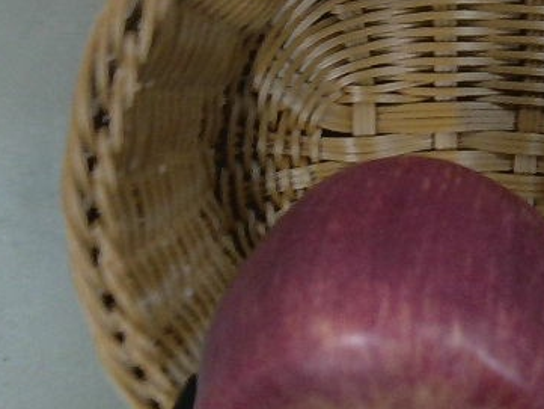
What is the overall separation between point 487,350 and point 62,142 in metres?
0.187

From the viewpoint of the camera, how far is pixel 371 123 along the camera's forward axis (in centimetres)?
25.3

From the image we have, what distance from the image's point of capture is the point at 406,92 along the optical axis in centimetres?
25.0

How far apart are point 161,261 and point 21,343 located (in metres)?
0.091

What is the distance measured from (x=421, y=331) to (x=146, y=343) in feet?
0.367

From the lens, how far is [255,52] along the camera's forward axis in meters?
0.251

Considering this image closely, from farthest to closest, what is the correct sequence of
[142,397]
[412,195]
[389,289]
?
[142,397] → [412,195] → [389,289]

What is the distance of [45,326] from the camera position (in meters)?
0.286

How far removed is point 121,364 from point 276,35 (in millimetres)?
120

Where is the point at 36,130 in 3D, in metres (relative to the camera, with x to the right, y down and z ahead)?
(-0.085, -0.027, 0.262)

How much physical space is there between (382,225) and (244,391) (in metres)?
0.042

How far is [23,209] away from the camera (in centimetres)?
27.2

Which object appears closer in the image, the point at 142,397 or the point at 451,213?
the point at 451,213

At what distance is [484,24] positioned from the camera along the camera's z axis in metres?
0.243

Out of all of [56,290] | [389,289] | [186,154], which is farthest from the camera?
[56,290]

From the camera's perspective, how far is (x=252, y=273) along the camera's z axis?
0.147m

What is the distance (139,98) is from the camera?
0.203 metres

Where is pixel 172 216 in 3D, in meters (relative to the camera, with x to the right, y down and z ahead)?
(-0.033, 0.004, 0.238)

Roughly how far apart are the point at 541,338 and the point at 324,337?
0.132ft

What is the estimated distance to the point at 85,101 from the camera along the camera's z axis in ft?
0.644

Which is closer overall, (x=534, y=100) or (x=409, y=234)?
(x=409, y=234)

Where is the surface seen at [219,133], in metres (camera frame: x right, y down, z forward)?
(-0.019, -0.026, 0.258)

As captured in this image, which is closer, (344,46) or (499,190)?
(499,190)
